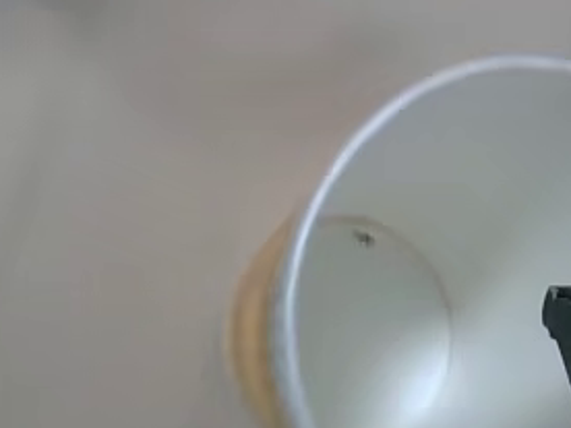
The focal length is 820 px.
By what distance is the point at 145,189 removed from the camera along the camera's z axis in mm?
186

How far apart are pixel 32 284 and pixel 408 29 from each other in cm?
11.2

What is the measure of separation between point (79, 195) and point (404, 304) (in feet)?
0.254

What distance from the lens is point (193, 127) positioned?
0.628 ft

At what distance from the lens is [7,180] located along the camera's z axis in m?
0.176

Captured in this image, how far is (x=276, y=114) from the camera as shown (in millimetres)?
198

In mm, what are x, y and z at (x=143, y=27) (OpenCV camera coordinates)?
(-34, -44, 192)

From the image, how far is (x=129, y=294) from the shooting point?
7.09 inches

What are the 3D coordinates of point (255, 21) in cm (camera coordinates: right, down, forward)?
(-0.8, -4.7, 20.1)

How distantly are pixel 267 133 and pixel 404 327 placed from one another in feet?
0.181

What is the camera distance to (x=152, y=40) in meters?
0.192

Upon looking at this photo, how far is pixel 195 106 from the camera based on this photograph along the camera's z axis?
0.632 ft

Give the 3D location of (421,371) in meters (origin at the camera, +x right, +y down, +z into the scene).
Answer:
(0.030, 0.035, 0.186)

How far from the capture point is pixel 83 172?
0.597 ft

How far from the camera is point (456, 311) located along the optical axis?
0.619 ft

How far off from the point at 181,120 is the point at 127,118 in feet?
0.041
